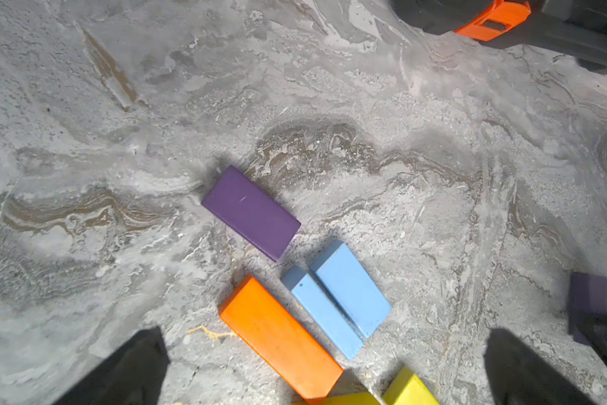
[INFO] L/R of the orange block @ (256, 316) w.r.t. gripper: Left
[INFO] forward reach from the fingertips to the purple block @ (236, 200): 12 cm
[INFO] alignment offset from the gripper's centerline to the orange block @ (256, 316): 4 cm left, then 9 cm down
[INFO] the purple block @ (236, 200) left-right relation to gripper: Left
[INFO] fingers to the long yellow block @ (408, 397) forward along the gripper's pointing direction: 8 cm
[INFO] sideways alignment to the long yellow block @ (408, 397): 6 cm right
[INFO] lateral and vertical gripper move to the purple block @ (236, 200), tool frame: 6 cm left, then 3 cm down
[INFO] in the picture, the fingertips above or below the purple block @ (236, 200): Below
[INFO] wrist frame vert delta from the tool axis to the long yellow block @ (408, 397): 17 cm down
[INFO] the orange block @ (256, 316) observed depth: 21 cm
